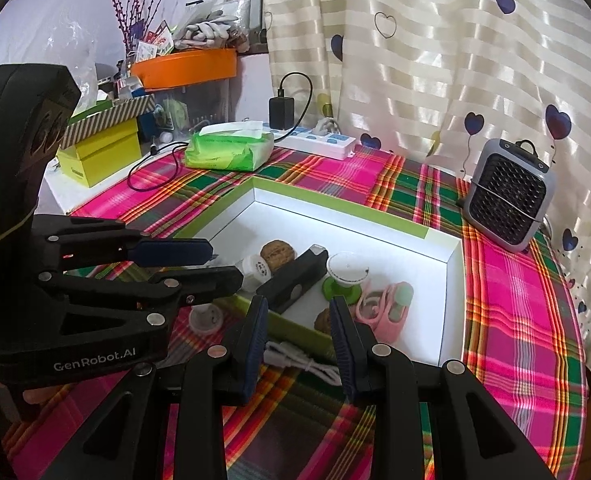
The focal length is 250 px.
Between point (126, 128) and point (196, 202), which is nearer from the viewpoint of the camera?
point (196, 202)

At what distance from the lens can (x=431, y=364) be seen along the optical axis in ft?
0.500

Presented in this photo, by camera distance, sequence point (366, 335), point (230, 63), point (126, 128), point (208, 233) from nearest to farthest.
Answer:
point (366, 335) → point (208, 233) → point (126, 128) → point (230, 63)

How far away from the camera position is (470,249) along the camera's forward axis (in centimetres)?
25.4

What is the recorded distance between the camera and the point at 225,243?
247 millimetres

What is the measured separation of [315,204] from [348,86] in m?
0.311

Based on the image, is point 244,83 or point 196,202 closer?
point 196,202

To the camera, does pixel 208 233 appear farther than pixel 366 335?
Yes

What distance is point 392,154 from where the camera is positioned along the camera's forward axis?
0.468 metres

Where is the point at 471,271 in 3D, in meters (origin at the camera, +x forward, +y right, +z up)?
(0.227, 0.196, -0.034)

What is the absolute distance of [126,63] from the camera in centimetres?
49.8

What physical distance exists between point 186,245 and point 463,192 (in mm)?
449

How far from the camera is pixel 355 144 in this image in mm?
495

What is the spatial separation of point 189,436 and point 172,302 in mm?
66

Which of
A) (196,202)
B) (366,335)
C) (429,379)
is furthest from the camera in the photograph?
(196,202)

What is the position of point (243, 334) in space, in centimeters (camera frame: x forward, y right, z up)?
(8.9, -2.0, -3.6)

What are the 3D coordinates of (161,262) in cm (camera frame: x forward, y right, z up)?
(14.3, -8.5, -1.4)

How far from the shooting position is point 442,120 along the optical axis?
1.201ft

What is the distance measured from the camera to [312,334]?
143 millimetres

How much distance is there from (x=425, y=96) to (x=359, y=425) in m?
0.491

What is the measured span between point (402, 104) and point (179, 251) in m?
0.451

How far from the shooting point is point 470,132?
1.122 ft

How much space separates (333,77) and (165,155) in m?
0.379
